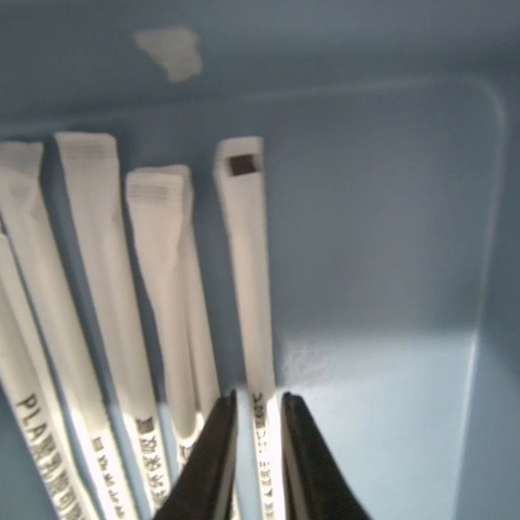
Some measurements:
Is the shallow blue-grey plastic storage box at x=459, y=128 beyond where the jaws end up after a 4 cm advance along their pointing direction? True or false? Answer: False.
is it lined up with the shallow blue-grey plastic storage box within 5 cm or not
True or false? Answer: False.
